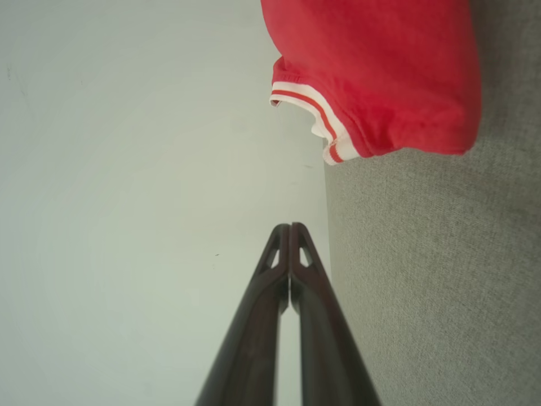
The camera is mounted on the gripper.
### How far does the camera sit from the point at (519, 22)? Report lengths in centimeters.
9.0 centimeters

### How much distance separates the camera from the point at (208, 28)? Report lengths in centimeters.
49.6 centimeters

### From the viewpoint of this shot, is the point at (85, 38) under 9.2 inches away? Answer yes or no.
No

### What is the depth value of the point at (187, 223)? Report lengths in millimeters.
591 millimeters

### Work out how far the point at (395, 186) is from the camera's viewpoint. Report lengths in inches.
7.1 inches

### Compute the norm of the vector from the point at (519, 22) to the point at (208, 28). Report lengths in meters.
0.502 meters

